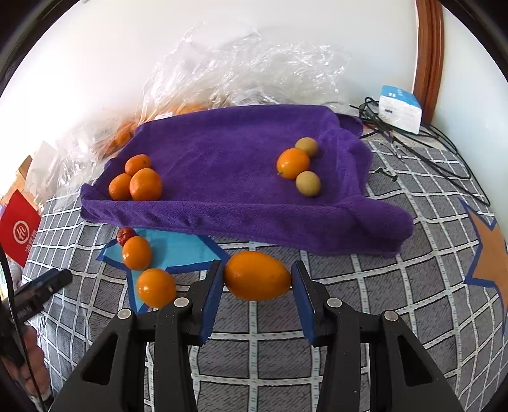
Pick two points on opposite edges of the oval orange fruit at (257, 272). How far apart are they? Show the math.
Physical size ~ 3.0 cm
Endpoints: (257, 251), (257, 301)
Size in the image = 301 - 251 = 50 px
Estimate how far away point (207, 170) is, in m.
0.232
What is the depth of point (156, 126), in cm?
29.8
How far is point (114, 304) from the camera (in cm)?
13.9
